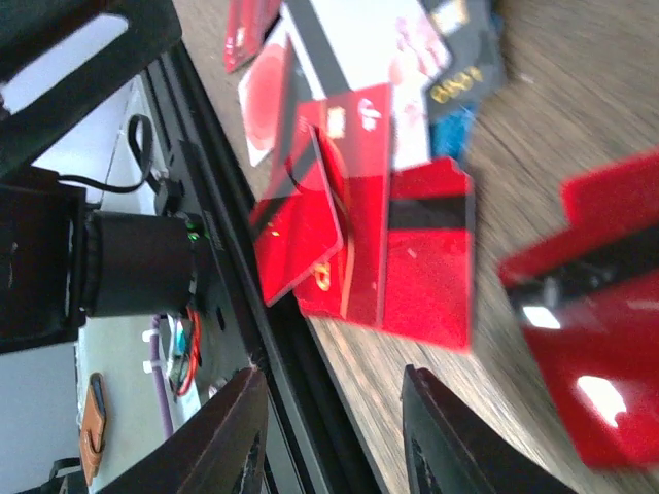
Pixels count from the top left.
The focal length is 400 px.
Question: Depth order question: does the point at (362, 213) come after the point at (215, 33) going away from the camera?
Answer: no

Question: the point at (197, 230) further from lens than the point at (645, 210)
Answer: yes

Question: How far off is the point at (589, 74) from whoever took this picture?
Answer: roughly 9.7 cm

